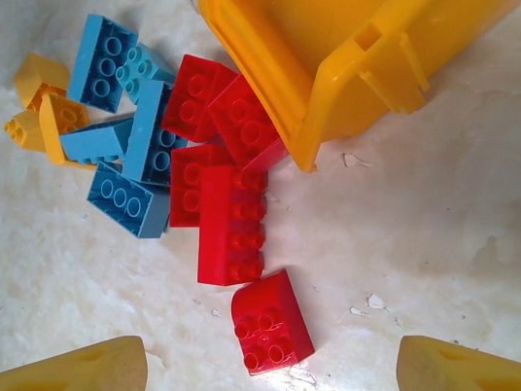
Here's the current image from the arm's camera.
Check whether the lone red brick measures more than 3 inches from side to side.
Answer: No
